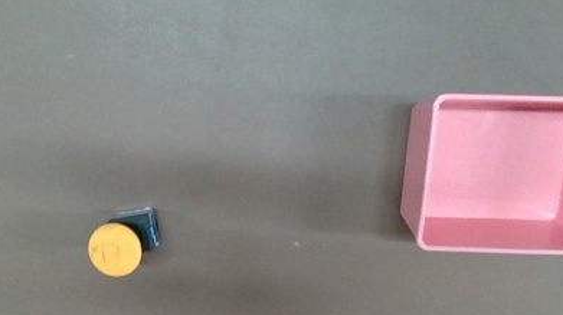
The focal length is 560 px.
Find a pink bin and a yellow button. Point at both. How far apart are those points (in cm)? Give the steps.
Pink bin: pixel (509, 174), depth ≈ 45.0 cm
Yellow button: pixel (114, 246), depth ≈ 39.8 cm
Difference in the image plane ≈ 31.7 cm
Depth difference = 45.0 − 39.8 = 5.2 cm
Distance = √(difference in the image plane² + depth difference²) = √(31.7² + 5.2²) = 32.1 cm
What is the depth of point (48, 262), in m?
0.487
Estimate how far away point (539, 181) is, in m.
0.451
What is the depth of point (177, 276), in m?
0.487
